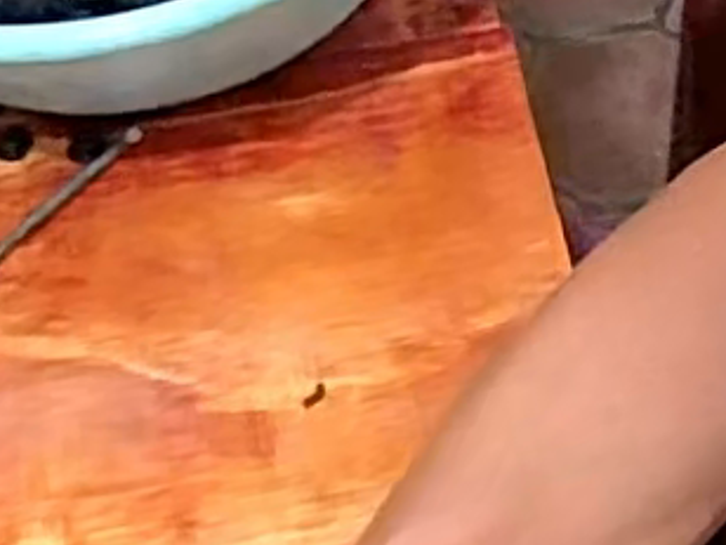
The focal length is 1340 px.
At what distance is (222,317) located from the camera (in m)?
0.484

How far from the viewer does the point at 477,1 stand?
55.9 centimetres

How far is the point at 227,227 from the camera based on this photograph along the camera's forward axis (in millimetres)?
504

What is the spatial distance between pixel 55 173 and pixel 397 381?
0.545 feet

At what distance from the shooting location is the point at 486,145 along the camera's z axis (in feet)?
1.682

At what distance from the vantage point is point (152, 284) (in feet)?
1.621

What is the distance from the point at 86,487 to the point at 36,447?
0.024m

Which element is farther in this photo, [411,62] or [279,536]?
[411,62]

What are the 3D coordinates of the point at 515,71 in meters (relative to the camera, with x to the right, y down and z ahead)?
(0.062, -0.081, 0.532)

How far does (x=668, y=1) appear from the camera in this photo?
1.392m

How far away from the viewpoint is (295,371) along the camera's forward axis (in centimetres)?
47.0

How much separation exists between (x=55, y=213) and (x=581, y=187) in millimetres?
821

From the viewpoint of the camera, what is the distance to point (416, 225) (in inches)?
19.51

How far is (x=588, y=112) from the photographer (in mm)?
1319

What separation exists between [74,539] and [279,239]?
0.413 ft

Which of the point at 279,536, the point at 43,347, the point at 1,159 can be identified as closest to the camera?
the point at 279,536

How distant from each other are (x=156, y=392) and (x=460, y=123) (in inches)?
6.08

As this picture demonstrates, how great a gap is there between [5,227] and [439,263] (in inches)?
6.52

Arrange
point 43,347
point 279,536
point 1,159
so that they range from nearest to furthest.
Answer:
point 279,536 < point 43,347 < point 1,159

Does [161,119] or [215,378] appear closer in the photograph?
[215,378]

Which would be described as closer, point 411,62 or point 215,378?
point 215,378

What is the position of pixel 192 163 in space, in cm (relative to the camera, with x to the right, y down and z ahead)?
(-6.6, -4.3, 52.4)

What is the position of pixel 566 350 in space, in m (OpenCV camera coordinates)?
(0.058, 0.022, 0.380)
